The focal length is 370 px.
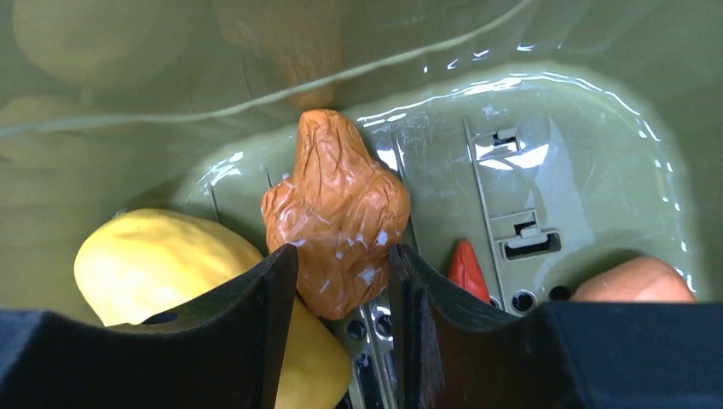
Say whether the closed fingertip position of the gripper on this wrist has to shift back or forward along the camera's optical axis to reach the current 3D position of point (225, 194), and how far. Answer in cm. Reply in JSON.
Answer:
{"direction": "forward", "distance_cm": 3.6}

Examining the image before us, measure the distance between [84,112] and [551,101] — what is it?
0.17 m

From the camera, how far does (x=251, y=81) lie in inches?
4.75

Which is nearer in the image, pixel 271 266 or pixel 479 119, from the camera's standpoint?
pixel 271 266

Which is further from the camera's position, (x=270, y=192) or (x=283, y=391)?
(x=270, y=192)

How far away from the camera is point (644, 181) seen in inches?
5.83

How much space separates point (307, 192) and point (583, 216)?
0.12 meters

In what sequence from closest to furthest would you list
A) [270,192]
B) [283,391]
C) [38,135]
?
[38,135] → [283,391] → [270,192]

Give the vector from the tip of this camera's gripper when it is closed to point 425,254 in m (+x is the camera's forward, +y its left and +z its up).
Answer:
(0.020, -0.037, -0.004)

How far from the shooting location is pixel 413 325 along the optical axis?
3.90 inches

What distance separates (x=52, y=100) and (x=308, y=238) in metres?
0.09

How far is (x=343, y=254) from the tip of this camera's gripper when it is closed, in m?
0.002

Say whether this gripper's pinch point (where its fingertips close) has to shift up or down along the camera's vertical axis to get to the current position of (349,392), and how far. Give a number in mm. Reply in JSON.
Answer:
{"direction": "down", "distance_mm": 74}

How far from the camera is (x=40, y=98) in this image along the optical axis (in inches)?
3.72

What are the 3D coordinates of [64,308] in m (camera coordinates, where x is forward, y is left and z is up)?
(0.142, 0.116, -0.039)

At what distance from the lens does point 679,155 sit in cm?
14.1

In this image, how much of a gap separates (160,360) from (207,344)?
0.58 inches

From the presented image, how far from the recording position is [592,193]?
153 mm

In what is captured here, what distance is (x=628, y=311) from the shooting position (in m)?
0.03

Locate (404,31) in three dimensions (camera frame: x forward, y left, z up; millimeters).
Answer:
(109, -13, 53)

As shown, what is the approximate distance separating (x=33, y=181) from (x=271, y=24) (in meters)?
0.10

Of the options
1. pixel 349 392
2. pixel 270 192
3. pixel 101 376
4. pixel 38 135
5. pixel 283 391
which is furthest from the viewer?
pixel 349 392

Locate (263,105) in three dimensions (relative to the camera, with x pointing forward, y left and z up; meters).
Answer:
(0.141, 0.037, 0.039)

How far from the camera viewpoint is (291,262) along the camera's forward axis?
0.14 m

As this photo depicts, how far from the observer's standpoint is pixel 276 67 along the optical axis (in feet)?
0.38

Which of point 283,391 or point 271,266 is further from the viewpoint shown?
point 283,391

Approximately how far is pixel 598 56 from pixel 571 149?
36 millimetres
